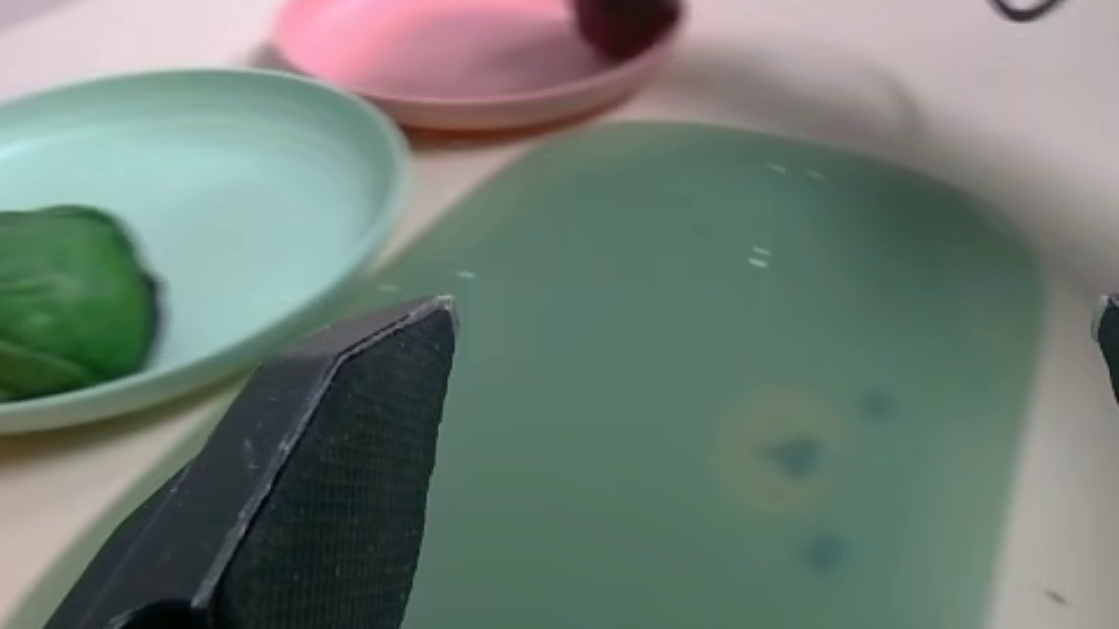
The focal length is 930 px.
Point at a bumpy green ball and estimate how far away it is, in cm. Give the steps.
Location: (52, 297)
Edge pixels: (40, 211), (59, 391)
Size in pixels = sqrt((59 - 40)^2 + (391 - 211)^2) = 181 px
Real size ≈ 5.0 cm
Depth = focal length * real size / size in pixels = 930 * 5.0 / 181 = 25.7 cm
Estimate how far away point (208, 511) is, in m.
0.061
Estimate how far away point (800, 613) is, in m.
0.213
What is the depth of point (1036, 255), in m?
0.324
